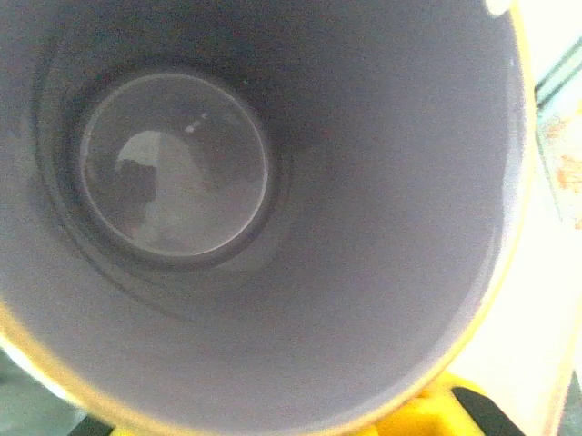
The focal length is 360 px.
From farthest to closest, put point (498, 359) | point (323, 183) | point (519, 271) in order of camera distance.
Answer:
point (519, 271) → point (498, 359) → point (323, 183)

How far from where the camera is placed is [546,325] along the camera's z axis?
0.371m

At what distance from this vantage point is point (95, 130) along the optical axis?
136mm

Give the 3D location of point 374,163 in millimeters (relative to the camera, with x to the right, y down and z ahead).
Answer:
(20, -13, 89)

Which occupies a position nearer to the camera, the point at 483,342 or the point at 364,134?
the point at 364,134

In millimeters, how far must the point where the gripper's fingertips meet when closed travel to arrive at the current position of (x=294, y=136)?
73

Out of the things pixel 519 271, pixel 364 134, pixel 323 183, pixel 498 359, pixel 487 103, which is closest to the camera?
pixel 487 103

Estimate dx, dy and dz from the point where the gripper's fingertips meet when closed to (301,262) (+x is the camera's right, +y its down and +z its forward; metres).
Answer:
(0.002, -0.022, 0.010)

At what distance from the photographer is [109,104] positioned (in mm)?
136

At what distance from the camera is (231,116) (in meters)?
0.147

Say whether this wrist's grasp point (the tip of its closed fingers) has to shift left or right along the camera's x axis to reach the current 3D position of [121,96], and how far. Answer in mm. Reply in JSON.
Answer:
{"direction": "left", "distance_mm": 68}

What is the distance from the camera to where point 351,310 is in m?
0.073

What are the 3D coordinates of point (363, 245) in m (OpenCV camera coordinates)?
(0.016, 0.007, 0.085)

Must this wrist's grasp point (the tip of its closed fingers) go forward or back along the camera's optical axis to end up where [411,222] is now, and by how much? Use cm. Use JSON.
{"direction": "back", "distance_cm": 2.0}

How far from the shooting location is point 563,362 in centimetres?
35.5

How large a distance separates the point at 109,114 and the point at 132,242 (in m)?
0.051

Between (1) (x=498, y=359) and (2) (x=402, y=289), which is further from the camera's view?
(1) (x=498, y=359)

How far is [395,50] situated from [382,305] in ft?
0.167

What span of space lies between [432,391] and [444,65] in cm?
5.8

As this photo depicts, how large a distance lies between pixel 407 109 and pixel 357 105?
1.8cm

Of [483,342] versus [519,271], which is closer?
[483,342]

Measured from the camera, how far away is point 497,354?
0.359 metres

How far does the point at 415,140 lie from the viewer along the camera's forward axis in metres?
0.075

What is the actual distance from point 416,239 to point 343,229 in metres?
0.027

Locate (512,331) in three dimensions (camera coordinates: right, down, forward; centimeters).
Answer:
(22.7, 12.2, 36.8)

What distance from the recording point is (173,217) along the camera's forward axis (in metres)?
0.147

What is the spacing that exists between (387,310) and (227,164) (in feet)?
0.337
